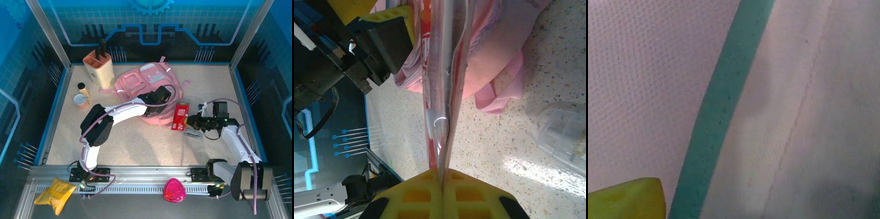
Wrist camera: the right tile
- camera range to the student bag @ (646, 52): 5 inches
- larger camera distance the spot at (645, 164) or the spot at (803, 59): the spot at (645, 164)
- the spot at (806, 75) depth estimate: 4 inches
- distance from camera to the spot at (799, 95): 4 inches
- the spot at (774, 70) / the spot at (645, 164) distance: 2 inches
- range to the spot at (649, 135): 5 inches
